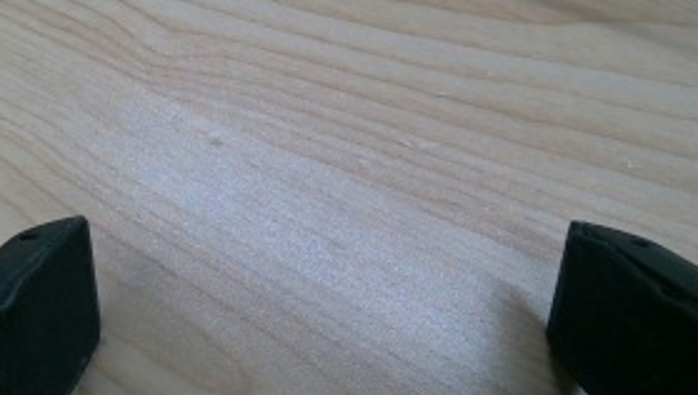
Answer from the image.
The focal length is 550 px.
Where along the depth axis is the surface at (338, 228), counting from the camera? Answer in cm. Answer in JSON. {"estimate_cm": 11.0}
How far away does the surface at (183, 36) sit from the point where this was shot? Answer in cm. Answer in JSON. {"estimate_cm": 13.1}
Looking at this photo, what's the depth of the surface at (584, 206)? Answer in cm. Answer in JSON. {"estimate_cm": 12.0}
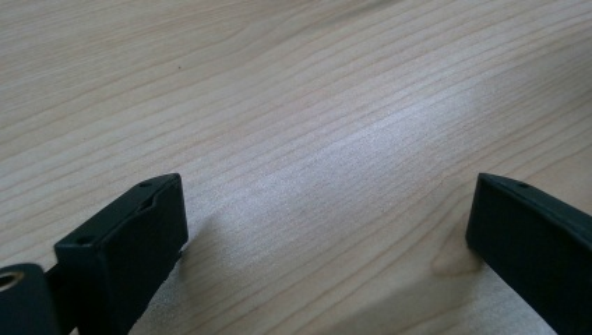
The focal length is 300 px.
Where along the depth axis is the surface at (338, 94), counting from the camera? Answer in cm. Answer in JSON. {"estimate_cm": 12.6}
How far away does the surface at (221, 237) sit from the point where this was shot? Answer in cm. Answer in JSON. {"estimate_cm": 10.2}
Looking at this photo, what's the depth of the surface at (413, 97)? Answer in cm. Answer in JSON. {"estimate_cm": 12.4}
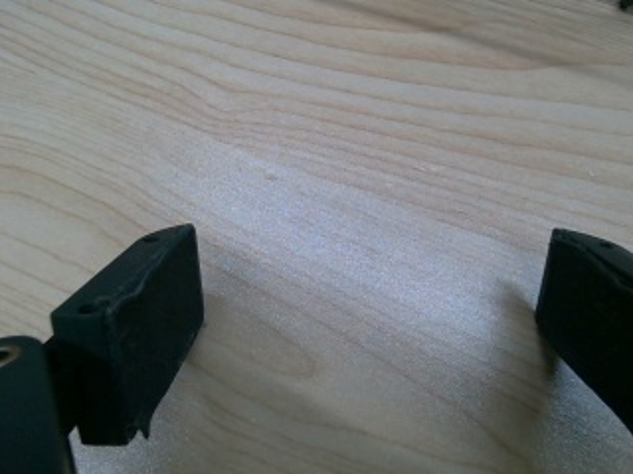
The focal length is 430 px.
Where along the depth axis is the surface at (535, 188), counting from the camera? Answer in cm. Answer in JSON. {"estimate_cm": 11.6}
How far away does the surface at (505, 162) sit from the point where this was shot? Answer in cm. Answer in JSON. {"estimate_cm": 12.0}
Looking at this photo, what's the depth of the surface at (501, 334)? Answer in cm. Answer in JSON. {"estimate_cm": 9.8}
